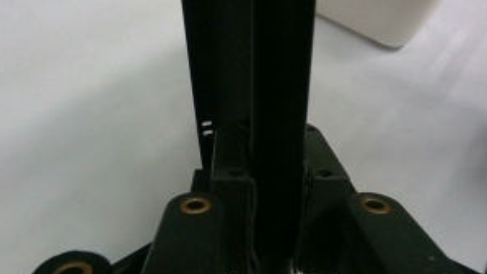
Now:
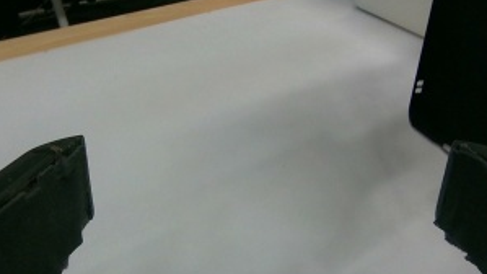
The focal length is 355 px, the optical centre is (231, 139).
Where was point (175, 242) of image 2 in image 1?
out of view
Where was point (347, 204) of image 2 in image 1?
hidden
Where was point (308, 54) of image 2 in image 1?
[125, 26]
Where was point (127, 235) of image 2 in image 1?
out of view
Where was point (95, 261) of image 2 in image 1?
out of view
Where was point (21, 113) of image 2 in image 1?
out of view
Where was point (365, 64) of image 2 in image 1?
hidden
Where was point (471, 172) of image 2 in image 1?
on the gripper
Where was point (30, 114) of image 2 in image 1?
out of view
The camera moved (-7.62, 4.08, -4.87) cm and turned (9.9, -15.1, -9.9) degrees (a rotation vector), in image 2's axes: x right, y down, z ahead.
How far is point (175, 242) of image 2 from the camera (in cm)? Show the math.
In image 1: out of view, so can't triangulate
Estimated depth ≈ 20.4 cm
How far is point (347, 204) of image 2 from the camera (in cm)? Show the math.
In image 1: hidden, so can't triangulate
Estimated depth ≈ 22.6 cm
